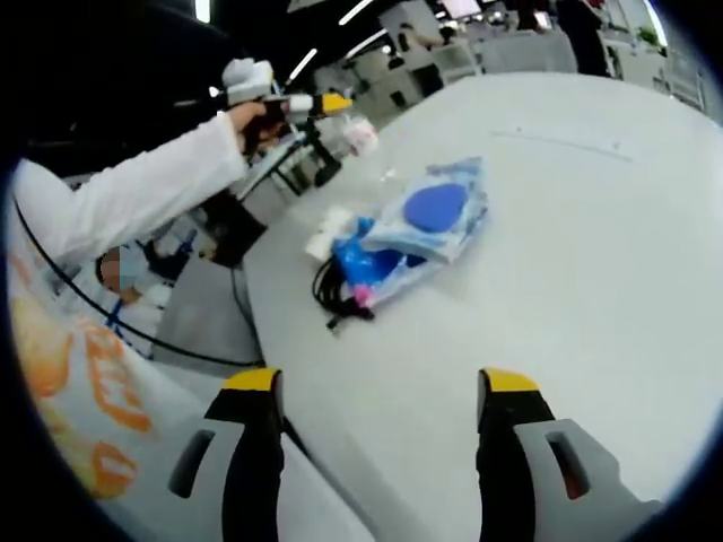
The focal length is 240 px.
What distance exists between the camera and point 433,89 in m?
2.93

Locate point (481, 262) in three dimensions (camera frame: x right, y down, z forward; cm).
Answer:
(11.4, -0.2, 23.4)

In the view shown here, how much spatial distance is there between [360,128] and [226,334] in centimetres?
42.1

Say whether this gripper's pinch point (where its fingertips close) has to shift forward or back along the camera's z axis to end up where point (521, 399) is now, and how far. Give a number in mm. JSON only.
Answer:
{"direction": "back", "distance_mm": 59}

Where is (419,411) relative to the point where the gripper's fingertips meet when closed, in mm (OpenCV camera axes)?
(28, 70, 46)

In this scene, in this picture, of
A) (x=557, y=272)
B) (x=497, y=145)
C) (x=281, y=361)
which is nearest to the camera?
(x=557, y=272)

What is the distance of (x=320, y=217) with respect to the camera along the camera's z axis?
0.51m

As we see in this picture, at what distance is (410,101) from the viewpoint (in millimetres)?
3718

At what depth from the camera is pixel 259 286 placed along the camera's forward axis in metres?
0.47

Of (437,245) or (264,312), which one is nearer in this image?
(437,245)

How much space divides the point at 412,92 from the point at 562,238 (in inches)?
181.39

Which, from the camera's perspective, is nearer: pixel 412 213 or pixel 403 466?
pixel 403 466

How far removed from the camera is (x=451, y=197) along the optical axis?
297 mm

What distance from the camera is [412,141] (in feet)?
1.70

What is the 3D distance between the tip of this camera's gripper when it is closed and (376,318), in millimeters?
134

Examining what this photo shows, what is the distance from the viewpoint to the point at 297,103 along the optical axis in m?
0.26

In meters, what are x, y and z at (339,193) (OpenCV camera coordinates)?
(-0.078, -0.164, 0.531)

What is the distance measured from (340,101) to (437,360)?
13.82 inches

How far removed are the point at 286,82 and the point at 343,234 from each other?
205.55 inches

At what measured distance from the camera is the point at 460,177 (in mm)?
323

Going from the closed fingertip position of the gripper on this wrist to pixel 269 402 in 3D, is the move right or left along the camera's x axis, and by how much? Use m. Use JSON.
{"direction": "left", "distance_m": 0.051}

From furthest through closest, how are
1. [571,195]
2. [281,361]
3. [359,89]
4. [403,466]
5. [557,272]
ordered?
[359,89] → [281,361] → [571,195] → [557,272] → [403,466]

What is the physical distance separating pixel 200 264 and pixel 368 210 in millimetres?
426

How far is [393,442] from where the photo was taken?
0.17 meters

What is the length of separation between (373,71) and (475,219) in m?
4.81

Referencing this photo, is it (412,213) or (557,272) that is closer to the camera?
(557,272)

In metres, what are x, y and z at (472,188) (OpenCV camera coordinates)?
(0.135, -0.104, 0.294)
